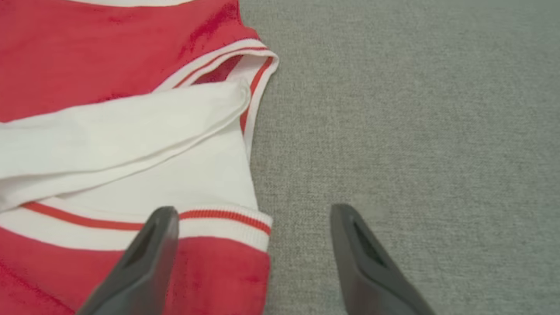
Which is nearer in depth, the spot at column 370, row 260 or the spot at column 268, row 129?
The spot at column 370, row 260 is closest.

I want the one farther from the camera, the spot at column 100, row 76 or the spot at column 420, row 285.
The spot at column 100, row 76 is deeper.

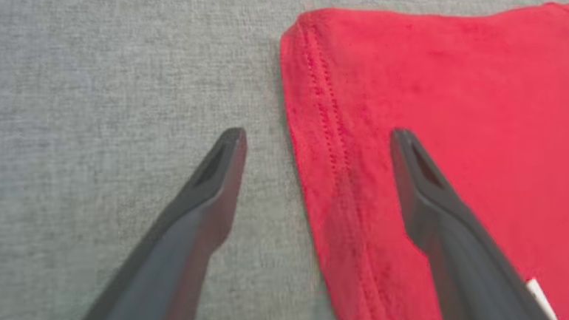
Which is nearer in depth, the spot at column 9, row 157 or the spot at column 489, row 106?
The spot at column 9, row 157 is closest.

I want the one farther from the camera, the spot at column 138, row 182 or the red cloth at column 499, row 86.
The red cloth at column 499, row 86 is deeper.

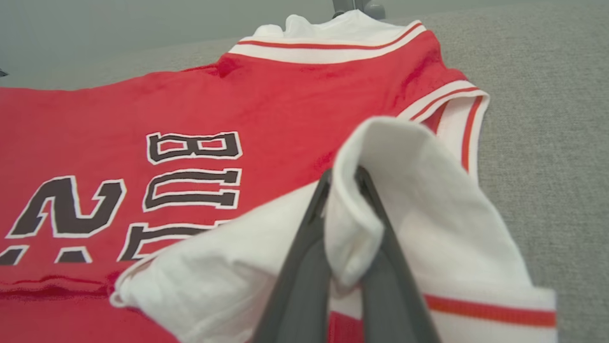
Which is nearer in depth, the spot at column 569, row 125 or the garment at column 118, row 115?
The spot at column 569, row 125 is closest.

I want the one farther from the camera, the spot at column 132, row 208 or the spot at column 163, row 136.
The spot at column 163, row 136 is deeper.

